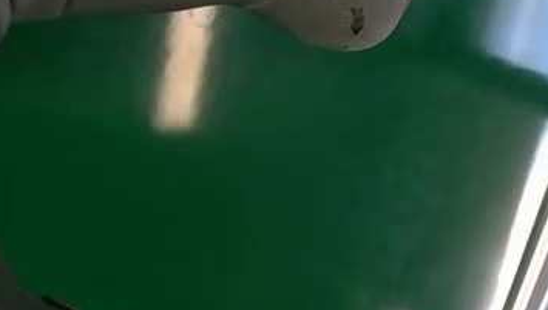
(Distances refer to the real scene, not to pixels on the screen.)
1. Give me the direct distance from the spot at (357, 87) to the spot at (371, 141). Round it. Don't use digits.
Four centimetres
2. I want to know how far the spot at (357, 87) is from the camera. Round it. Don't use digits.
Forty-four centimetres
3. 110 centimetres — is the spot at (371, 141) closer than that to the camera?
Yep
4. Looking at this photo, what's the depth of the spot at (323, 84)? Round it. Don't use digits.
Forty-two centimetres
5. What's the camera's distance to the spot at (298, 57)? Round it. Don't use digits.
Forty-one centimetres
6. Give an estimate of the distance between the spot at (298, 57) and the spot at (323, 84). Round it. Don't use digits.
Three centimetres
